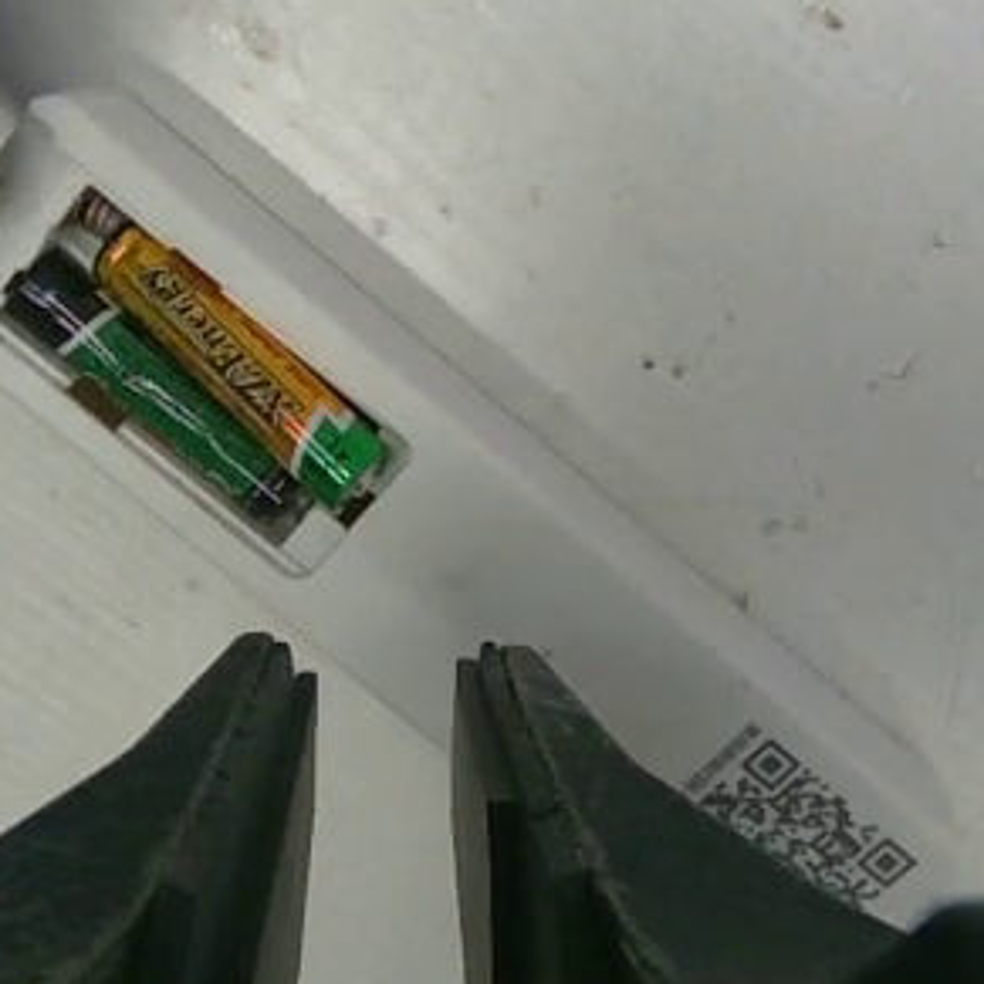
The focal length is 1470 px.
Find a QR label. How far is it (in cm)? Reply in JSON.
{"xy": [752, 786], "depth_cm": 18.3}
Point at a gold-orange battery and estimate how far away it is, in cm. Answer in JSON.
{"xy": [326, 441], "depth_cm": 17.6}
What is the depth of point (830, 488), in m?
0.191
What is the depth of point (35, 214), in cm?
17.6
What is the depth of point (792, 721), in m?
0.180
